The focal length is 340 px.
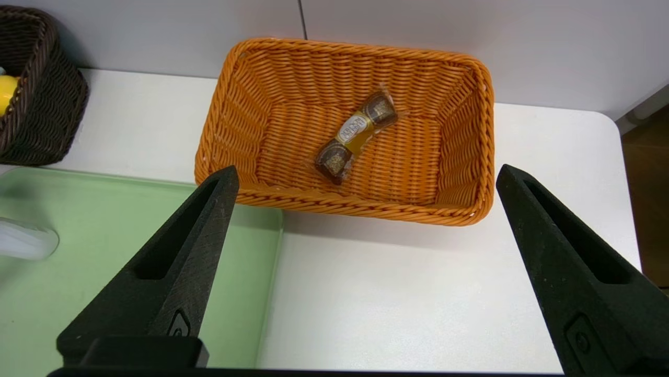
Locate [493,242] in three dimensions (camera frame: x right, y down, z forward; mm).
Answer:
(181, 60, 393)

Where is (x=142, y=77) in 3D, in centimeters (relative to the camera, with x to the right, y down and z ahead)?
(-28.3, -16.4, 48.9)

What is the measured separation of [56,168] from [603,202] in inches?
27.30

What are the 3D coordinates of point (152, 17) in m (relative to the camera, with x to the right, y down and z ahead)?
(-0.212, -0.199, 0.387)

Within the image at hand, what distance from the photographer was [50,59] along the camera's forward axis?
0.387 m

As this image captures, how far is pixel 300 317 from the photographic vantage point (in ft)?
1.222

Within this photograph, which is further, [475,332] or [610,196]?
[610,196]

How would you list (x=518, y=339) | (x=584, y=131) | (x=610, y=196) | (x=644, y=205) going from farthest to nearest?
(x=644, y=205), (x=584, y=131), (x=610, y=196), (x=518, y=339)

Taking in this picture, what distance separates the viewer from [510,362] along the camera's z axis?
349mm

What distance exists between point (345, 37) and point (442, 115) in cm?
15.0

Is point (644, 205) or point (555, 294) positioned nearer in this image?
point (555, 294)

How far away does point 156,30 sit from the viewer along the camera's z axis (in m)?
0.406

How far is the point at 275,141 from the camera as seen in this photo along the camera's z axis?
1.418 ft

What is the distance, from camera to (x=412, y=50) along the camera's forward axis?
37.8 cm

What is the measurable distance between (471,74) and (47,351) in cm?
55.5

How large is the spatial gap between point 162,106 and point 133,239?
188 mm

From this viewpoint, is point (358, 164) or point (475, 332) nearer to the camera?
point (475, 332)

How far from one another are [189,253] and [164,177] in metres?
0.402

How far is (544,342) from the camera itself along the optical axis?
35.4 centimetres

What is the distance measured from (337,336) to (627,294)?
0.330 metres

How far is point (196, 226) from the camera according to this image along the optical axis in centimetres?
8.9

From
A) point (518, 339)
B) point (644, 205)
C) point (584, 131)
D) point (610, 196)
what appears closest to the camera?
point (518, 339)

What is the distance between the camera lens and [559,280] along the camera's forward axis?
0.269 ft
